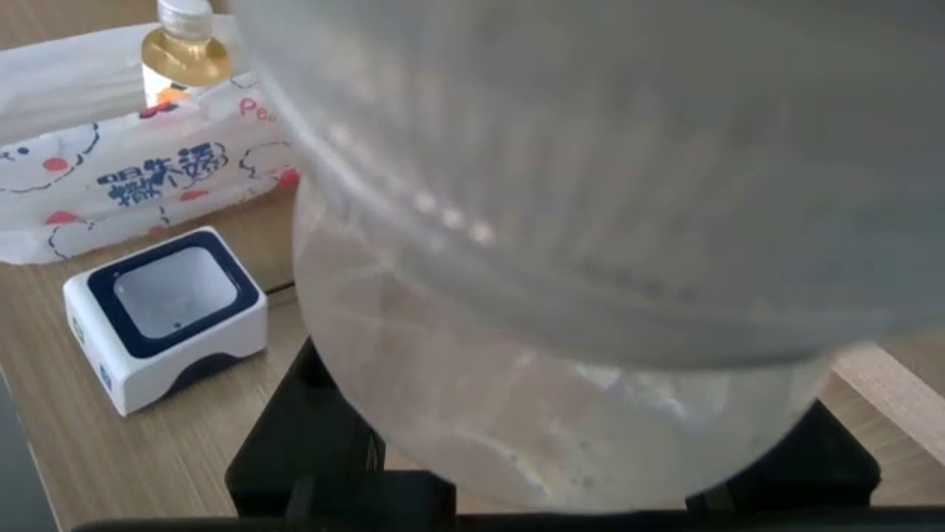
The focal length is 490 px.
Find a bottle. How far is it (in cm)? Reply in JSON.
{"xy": [185, 58], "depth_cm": 40.2}
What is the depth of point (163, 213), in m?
0.430
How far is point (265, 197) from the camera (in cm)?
51.5
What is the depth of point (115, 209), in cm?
40.4
